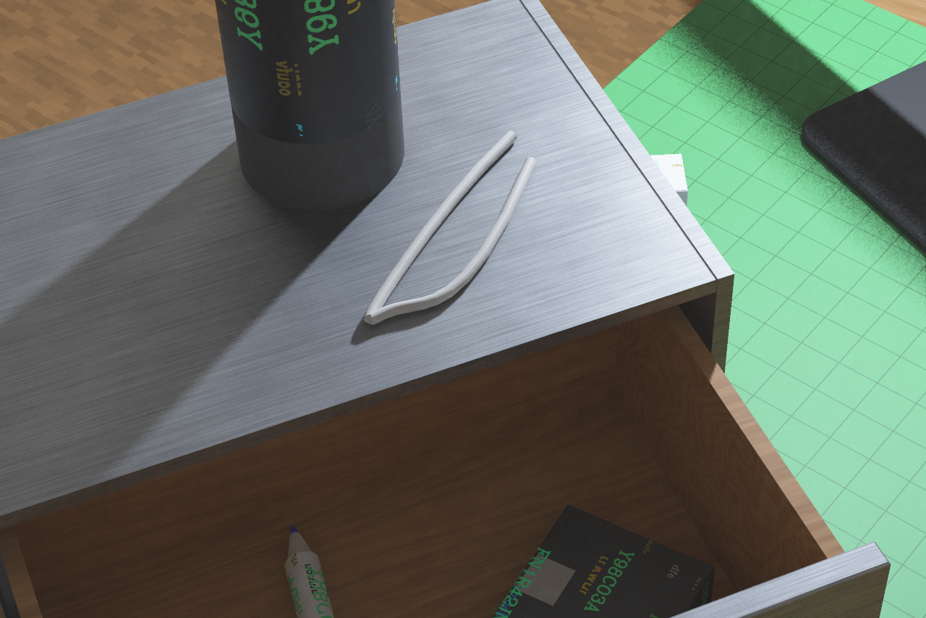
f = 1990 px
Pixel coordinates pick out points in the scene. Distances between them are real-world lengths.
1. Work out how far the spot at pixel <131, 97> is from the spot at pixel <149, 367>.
1.80 m
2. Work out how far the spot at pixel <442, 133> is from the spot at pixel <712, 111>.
0.69 m
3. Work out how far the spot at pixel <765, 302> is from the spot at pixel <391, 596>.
0.59 m
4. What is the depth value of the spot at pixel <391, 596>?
0.91 m
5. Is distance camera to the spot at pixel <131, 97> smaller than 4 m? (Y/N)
Y
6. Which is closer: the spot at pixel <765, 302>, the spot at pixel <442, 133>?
The spot at pixel <442, 133>
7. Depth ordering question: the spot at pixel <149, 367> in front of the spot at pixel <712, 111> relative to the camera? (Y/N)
Y
